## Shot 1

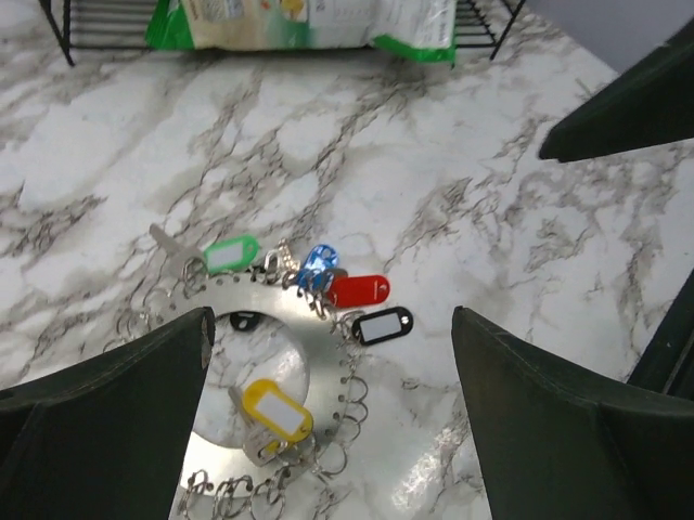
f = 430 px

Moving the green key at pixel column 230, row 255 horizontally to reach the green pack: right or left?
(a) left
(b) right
b
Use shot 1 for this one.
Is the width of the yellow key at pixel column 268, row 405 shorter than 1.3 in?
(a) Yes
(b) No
a
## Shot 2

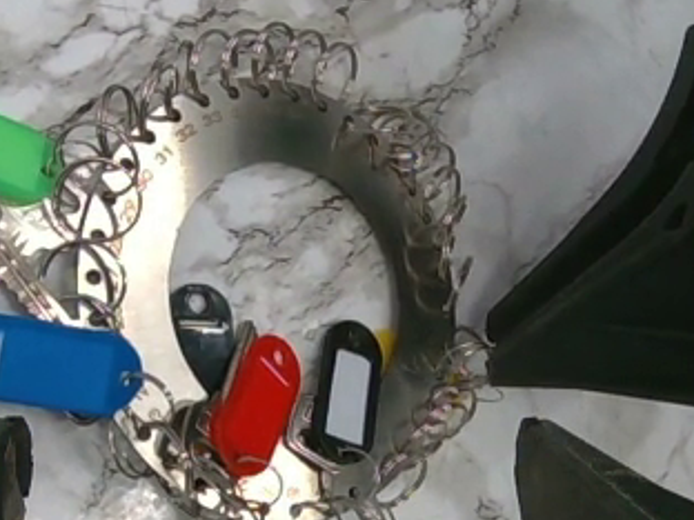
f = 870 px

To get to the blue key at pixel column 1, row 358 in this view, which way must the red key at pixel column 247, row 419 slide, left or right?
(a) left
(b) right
a
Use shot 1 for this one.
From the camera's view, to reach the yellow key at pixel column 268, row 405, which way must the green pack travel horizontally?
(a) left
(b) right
a
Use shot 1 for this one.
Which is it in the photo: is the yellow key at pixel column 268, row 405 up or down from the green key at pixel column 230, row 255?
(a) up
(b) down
b
